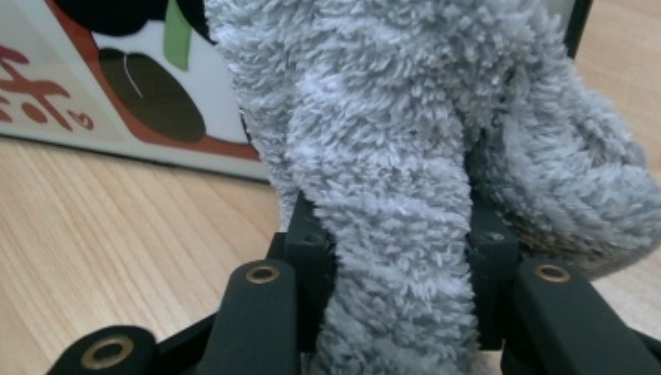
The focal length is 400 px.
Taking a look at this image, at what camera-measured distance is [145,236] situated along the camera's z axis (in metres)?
0.18

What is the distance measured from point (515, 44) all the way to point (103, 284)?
0.18 m

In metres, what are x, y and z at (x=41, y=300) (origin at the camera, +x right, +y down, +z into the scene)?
(-0.130, 0.051, 0.184)

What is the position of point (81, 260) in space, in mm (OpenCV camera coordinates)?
(-113, 33, 185)

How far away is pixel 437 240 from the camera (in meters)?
0.07

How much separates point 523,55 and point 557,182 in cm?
2.7

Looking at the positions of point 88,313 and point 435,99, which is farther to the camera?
point 88,313

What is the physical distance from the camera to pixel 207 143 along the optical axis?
16.0 centimetres

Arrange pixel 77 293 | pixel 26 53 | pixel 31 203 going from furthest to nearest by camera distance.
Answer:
pixel 31 203 → pixel 77 293 → pixel 26 53

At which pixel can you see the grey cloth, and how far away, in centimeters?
(404, 154), 7.6 centimeters

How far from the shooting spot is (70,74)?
0.16 meters

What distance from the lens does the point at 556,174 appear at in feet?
0.26

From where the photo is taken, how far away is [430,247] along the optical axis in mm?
74

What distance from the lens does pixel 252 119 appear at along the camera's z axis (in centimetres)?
9.1

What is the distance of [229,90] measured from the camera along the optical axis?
0.13m

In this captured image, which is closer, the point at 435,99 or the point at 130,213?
the point at 435,99

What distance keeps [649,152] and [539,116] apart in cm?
8.2

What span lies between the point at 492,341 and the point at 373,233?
0.03m
